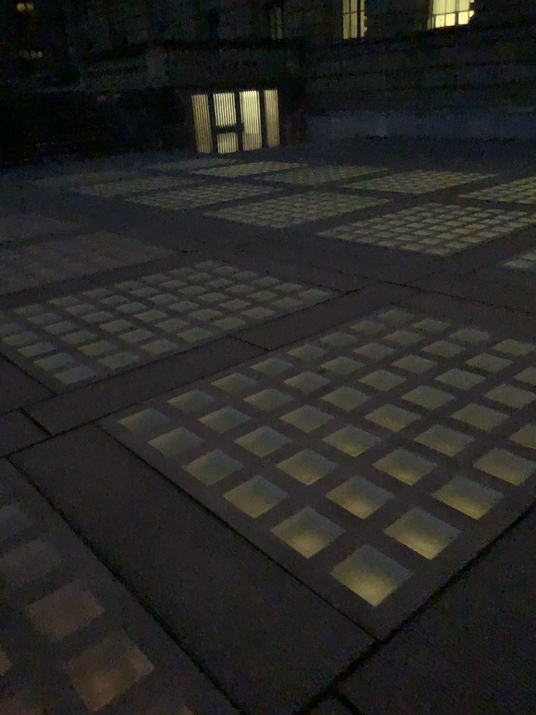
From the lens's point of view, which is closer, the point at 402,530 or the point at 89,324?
the point at 402,530

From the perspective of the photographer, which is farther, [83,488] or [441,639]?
[83,488]

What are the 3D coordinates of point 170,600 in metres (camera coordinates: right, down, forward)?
(-0.28, 0.73, 1.73)

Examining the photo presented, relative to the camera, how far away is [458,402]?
2.72 metres

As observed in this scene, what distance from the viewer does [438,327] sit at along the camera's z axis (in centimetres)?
361

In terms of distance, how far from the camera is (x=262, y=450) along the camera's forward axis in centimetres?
246

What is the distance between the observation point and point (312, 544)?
193cm

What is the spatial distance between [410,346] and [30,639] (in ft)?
7.88

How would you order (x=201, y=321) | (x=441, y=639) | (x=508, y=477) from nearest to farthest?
1. (x=441, y=639)
2. (x=508, y=477)
3. (x=201, y=321)

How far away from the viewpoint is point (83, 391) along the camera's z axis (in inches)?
120

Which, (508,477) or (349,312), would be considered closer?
(508,477)

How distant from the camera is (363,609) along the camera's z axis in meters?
1.66

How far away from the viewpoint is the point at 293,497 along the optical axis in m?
2.16

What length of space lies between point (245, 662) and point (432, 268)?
3747 mm

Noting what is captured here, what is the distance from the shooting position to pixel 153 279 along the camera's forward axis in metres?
4.81

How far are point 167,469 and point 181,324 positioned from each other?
5.50ft

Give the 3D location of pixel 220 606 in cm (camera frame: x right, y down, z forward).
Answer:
(-13, 73, 170)

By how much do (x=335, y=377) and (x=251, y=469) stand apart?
895 millimetres

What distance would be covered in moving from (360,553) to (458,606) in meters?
0.33

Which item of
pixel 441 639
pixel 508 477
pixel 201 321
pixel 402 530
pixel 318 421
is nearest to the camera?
pixel 441 639

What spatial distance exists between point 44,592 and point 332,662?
890 mm

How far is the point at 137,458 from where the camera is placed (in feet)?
8.00

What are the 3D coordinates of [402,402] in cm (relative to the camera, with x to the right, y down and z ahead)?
(63, 24, 277)
